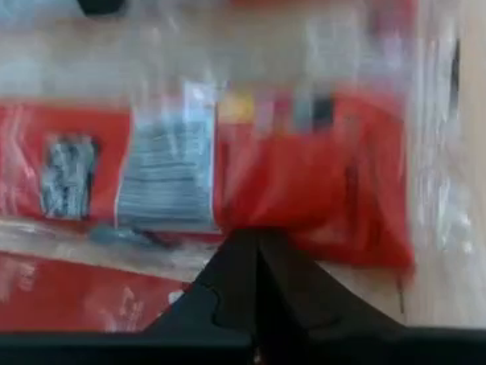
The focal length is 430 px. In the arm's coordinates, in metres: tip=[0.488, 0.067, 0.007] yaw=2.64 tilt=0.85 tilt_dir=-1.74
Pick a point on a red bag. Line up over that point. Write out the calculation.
Red bag: pixel (280, 159)
Going straight down, the gripper lands at: (256, 251)
Error right in the picture ≈ 0.011 m
Error up in the picture ≈ 0.017 m
Picture right, in the arm's axes = (cos(yaw), sin(yaw)) = (cos(2.64), sin(2.64)) = (-0.877, 0.481)
Picture up, in the arm's axes = (-sin(yaw), cos(yaw)) = (-0.481, -0.877)
Move = error right * picture right + error up * picture up = 0.011 * (-0.877, 0.481) + 0.017 * (-0.481, -0.877) = (-0.018, -0.010) m
New position = tip + move = (0.488, 0.067) + (-0.018, -0.010) = (0.470, 0.057) m
Length of the move = sqrt((-0.018)^2 + (-0.010)^2) = 0.021 m
Already lined up (within 0.02 m)? 0.021 >= 0.02, so no
